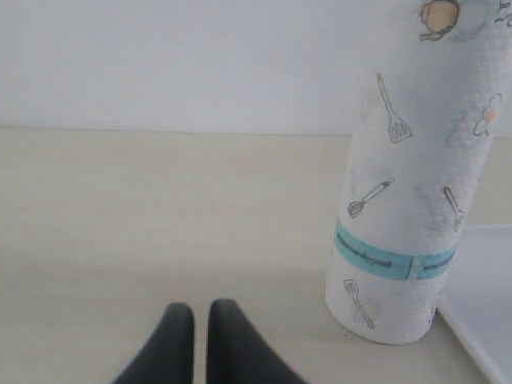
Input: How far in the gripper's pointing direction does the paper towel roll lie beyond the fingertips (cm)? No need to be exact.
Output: 19 centimeters
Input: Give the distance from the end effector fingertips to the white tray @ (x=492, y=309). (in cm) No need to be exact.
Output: 35 centimeters
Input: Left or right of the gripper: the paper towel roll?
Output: right
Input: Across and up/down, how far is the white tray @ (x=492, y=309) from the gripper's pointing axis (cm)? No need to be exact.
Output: right by 22 centimeters; down by 12 centimeters
